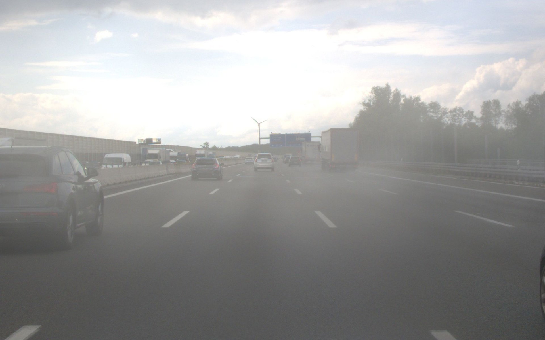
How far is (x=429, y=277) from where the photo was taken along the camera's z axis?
1200 cm

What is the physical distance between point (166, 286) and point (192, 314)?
191 centimetres

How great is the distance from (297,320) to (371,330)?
86 centimetres

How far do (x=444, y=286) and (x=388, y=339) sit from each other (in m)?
3.45

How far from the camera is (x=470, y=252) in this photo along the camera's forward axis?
590 inches

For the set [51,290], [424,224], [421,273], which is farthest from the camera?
[424,224]

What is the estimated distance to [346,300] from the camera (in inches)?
400

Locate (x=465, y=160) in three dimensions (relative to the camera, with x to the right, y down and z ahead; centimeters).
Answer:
(1590, -51, 7947)

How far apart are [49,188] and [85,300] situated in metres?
3.11

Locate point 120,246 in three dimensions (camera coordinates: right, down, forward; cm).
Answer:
(-245, 129, 1588)

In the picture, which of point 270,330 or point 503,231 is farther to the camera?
point 503,231

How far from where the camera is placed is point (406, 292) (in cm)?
1080

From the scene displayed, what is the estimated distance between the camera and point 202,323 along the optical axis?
345 inches

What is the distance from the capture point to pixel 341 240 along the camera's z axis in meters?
17.0

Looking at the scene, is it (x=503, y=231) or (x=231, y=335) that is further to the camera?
(x=503, y=231)

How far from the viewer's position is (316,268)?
13005mm

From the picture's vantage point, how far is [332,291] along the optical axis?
1076 cm

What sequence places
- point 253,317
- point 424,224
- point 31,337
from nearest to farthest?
point 31,337 → point 253,317 → point 424,224

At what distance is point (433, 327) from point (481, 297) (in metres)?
2.01

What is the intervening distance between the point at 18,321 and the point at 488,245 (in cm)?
953

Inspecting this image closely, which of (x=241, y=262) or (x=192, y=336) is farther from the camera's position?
(x=241, y=262)

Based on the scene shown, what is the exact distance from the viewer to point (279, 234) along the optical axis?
1847 cm

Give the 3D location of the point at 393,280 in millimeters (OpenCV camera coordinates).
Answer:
(1496, 1387, 11845)
